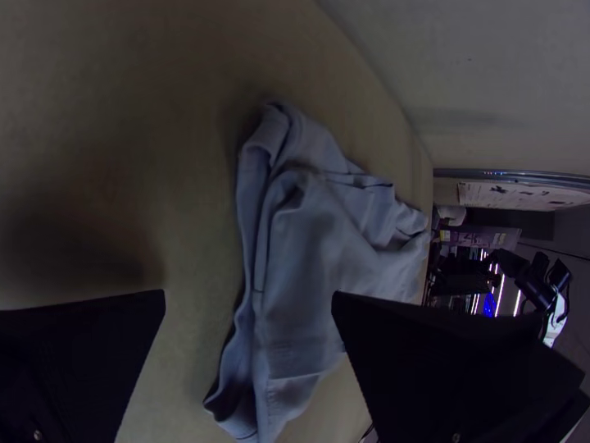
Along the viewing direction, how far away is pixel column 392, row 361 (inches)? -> Around 2.6 in.
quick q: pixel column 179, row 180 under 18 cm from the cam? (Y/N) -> Y
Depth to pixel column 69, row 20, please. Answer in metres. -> About 0.065 m from the camera.
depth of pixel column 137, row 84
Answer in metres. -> I'd estimate 0.098 m.
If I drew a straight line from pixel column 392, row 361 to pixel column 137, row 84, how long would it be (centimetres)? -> Straight line: 13.9 cm.
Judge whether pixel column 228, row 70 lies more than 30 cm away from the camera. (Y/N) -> N
